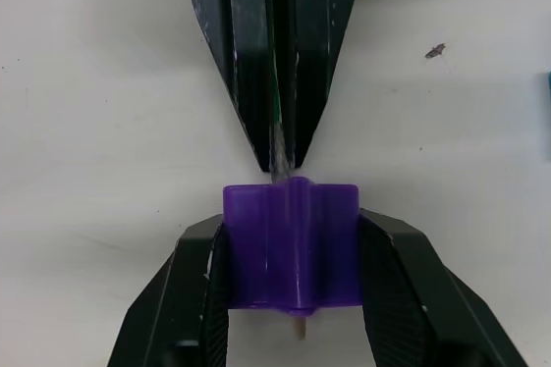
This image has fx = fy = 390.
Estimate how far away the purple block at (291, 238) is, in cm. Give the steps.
Actual size ≈ 2.8 cm
Endpoints: (289, 179), (294, 314)
Apparent size = sqrt((294 - 289)^2 + (314 - 179)^2) = 135 px
Depth = focal length * actual size / apparent size = 390 * 2.8 / 135 = 8.1 cm
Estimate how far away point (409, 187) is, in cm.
10.9
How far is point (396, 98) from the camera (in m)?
0.114
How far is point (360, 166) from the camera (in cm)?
10.9
